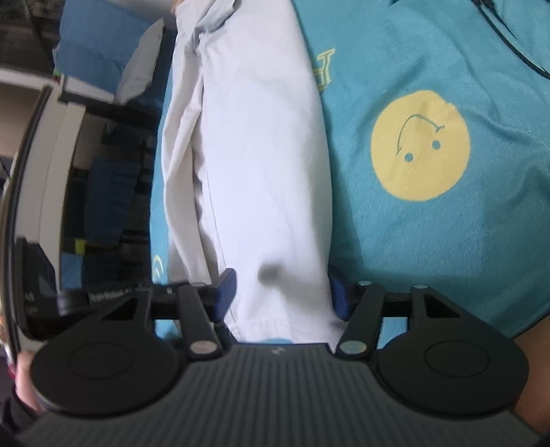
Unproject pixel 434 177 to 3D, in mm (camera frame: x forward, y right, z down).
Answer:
(125, 88, -21)

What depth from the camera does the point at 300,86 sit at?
18.4cm

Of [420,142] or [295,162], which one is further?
[295,162]

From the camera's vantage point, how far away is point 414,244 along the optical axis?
0.130 meters

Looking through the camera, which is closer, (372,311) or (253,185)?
(372,311)

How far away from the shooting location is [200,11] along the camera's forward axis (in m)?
0.323

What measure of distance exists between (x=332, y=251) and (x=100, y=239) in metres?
1.214

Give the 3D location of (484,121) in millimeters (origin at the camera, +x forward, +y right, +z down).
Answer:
(107, 120, -55)

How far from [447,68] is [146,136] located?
1.289 m

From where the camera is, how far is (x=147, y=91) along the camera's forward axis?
0.786m

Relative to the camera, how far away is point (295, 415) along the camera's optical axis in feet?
0.120

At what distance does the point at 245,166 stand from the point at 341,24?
0.532 ft

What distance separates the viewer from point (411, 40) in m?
0.136

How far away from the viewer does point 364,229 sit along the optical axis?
153 mm

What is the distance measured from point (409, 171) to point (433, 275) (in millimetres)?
62

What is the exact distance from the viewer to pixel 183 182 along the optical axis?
10.56 inches

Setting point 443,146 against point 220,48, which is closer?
point 443,146
